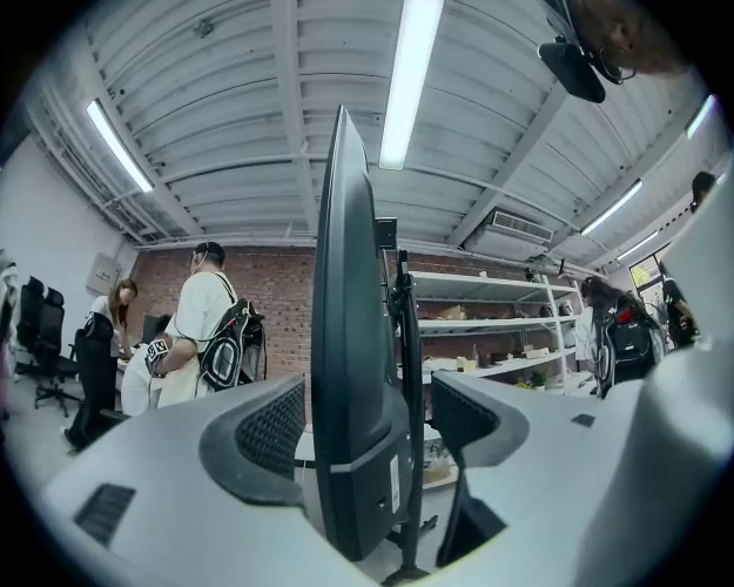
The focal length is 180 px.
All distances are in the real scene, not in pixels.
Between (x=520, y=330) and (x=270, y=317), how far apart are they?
327.8 centimetres

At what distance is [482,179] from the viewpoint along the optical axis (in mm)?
1514

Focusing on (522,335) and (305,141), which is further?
(522,335)

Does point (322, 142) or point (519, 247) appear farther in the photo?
point (519, 247)

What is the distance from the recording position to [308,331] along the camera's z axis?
182.0 cm

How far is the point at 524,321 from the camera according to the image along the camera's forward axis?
54.58 inches

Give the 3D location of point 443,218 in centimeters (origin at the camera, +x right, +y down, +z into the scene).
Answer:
(102.7, -100.6, 215.7)

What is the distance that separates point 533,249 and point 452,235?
134.7 cm

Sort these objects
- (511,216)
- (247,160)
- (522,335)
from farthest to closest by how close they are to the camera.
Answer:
(522,335) → (511,216) → (247,160)

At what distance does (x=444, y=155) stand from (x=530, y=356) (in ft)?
7.162

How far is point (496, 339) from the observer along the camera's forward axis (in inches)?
77.55

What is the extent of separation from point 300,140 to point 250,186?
961 mm

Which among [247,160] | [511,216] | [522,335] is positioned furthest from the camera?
[522,335]

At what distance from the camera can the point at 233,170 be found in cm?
141.3

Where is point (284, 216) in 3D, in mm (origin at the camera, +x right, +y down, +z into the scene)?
(-1109, -1032, 2144)

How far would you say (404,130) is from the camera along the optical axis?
2.926ft

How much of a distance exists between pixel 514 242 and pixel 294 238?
9.633 feet

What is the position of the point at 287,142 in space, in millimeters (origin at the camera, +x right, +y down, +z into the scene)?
(-732, -1367, 1228)

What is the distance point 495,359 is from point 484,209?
168.2cm

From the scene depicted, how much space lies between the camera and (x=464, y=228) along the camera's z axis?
209.0cm

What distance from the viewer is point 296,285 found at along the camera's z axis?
1.991 m

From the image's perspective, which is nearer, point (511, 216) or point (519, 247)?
point (511, 216)

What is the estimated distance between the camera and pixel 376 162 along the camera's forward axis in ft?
4.824
